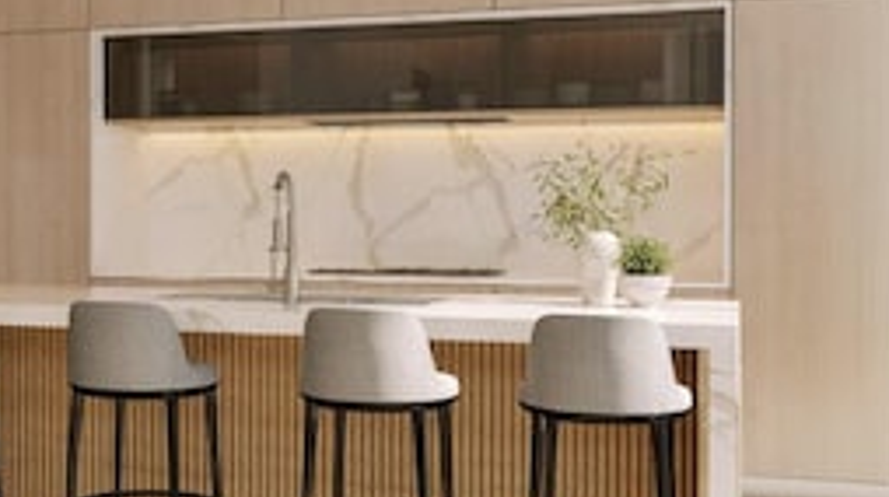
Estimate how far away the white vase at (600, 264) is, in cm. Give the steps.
Opposite edges: (600, 229), (600, 308)
Real span ~ 24.4 cm
Span in pixels = 308 - 229 = 79 px
Focal length ~ 1460 px
Depth = focal length * real span / span in pixels = 1460 * 24.4 / 79 = 450.9 cm
